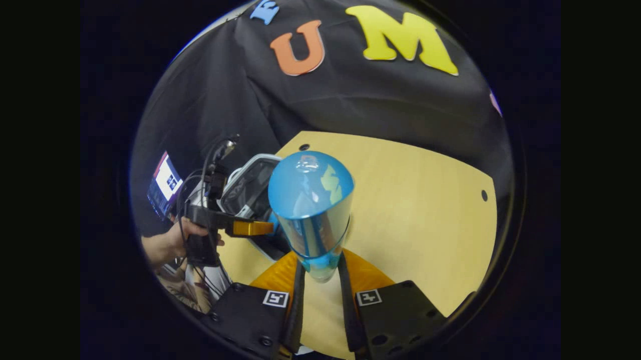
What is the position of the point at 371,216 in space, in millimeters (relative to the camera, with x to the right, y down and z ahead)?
(136, 59, 393)

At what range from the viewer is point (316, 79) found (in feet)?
1.73

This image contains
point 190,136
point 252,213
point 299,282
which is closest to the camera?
point 299,282

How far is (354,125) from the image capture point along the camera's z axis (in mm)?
685

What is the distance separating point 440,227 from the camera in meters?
0.30

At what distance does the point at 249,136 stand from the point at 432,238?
0.94m

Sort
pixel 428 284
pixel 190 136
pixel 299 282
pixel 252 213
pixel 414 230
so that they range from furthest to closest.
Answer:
pixel 190 136 > pixel 252 213 > pixel 414 230 > pixel 428 284 > pixel 299 282

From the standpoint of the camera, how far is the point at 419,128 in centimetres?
50.8

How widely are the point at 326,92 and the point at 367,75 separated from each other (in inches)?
8.09

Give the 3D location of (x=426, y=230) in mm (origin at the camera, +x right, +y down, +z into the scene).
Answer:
(255, 93, 314)

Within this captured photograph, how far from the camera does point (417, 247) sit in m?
0.30

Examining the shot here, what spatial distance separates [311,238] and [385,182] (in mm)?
431

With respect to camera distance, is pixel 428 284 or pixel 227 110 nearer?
pixel 428 284

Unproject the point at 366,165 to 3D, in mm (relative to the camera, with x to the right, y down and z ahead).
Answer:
(161, -110, 507)

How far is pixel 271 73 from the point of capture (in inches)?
20.53

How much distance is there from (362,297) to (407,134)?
0.70 metres

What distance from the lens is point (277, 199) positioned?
0.192 ft

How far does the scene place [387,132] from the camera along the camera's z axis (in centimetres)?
62.1

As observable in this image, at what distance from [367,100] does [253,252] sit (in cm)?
74.6

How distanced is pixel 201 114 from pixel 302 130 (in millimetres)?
589

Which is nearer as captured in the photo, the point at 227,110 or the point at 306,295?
the point at 306,295

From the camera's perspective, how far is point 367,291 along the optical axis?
7.0 centimetres
